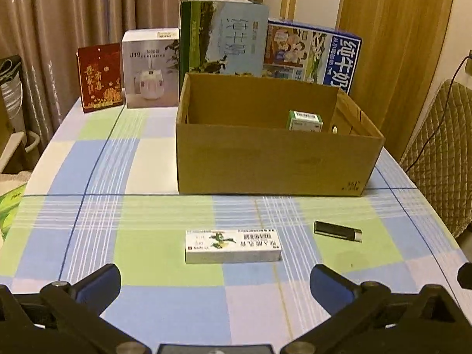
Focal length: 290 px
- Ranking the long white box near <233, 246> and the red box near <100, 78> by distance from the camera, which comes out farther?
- the red box
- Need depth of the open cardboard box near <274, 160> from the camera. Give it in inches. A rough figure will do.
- 17 inches
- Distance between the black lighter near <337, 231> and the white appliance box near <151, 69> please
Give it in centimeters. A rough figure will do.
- 53 centimeters
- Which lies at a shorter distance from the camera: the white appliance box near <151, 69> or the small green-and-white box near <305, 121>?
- the small green-and-white box
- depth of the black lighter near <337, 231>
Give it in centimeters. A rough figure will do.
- 42 centimeters
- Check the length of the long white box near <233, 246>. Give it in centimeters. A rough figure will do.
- 12 centimeters
